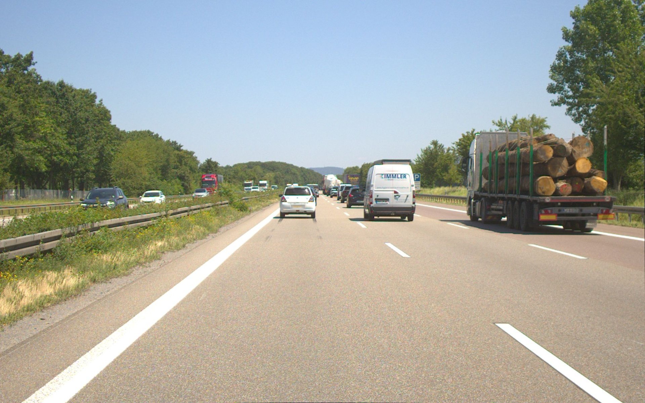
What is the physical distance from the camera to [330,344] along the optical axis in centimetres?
1116

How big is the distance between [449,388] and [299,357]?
75.1 inches

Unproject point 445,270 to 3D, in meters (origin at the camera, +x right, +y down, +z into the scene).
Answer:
(2.28, 1.31, 20.86)

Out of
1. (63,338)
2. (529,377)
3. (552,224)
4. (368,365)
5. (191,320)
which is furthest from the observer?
(552,224)

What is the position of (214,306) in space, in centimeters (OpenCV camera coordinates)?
(-134, 137, 1453)

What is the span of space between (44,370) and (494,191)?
1558 inches

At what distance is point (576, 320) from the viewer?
43.5 ft

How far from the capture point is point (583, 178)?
37.7 m

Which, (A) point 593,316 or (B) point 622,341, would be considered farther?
(A) point 593,316

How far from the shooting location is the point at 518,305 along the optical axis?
14845mm

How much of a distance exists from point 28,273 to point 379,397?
9.20 metres

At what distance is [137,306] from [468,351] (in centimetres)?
528

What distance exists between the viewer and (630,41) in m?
68.1

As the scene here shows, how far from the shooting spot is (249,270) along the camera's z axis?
66.4 ft

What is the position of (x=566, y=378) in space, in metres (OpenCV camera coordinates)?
(1.96, 1.43, 9.17)

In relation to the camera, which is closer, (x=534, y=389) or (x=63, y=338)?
(x=534, y=389)

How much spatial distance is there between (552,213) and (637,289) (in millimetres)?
19047

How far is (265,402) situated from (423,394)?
119 centimetres

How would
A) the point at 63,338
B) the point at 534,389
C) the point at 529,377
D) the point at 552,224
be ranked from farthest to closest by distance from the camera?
the point at 552,224
the point at 63,338
the point at 529,377
the point at 534,389

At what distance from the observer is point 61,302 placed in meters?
14.8

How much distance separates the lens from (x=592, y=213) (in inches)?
1409

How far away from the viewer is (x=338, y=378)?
904cm

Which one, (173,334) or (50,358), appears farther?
(173,334)
